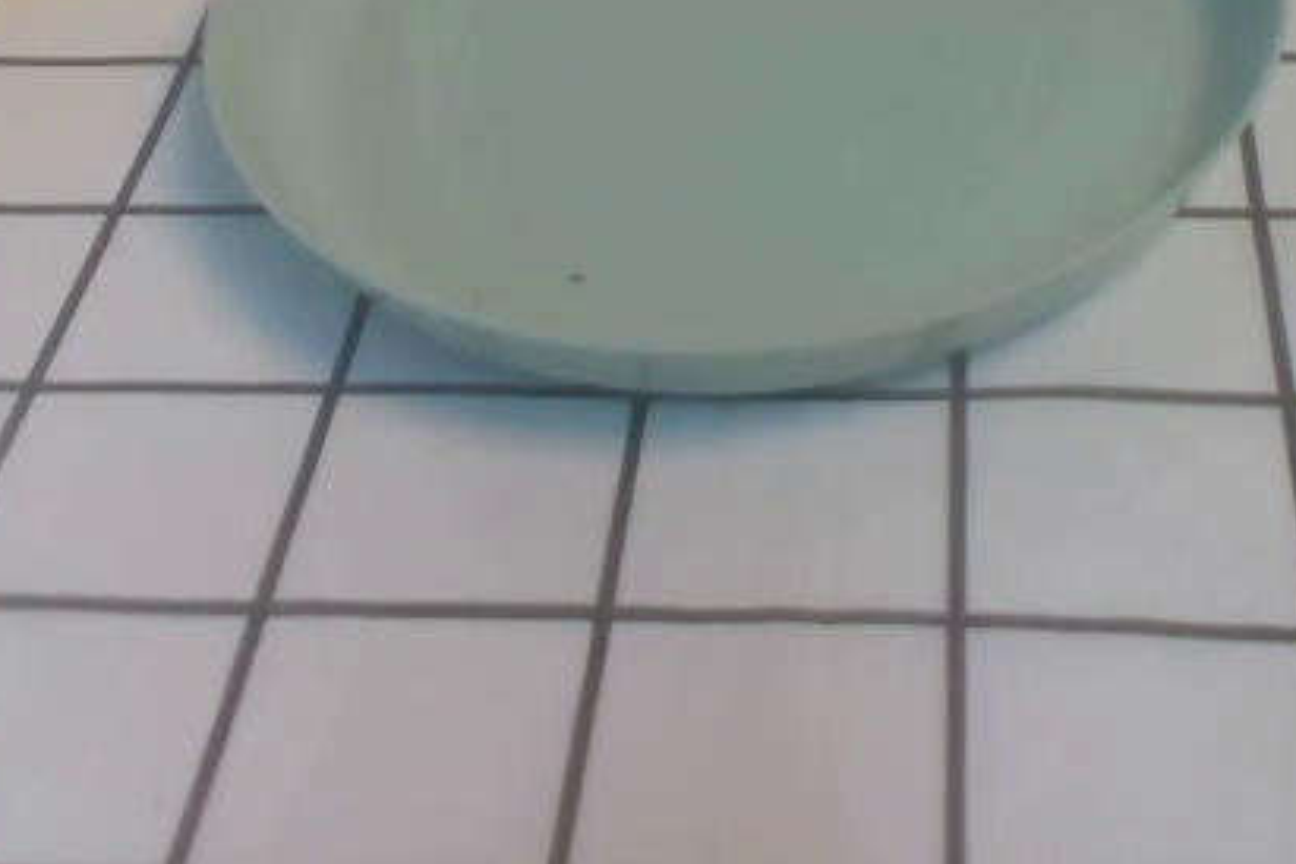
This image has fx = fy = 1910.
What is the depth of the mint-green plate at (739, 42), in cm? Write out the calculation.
Actual span ~ 19.5 cm
Edge pixels: (206, 44), (1275, 44)
Apparent span = 1275 - 206 = 1069 px
Depth = focal length * actual span / apparent span = 1910 * 19.5 / 1069 = 34.8 cm
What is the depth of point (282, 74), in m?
0.363
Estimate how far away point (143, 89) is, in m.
0.377
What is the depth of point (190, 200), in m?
0.353
